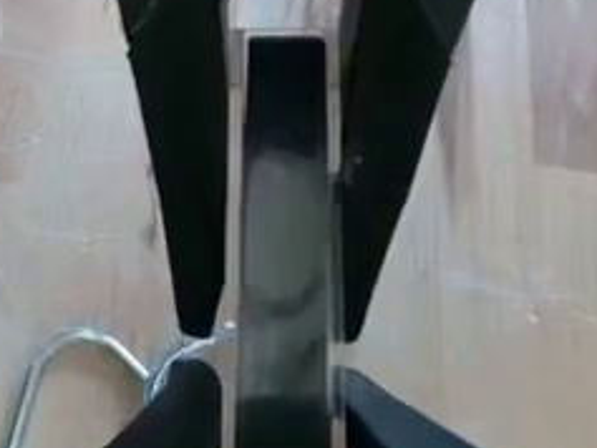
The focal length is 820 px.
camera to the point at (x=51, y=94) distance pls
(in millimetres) 219 mm
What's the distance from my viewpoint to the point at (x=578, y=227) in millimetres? 216 mm
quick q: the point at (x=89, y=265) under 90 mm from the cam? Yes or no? no
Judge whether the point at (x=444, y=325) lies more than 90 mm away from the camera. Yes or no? yes
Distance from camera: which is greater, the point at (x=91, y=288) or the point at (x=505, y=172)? the point at (x=505, y=172)
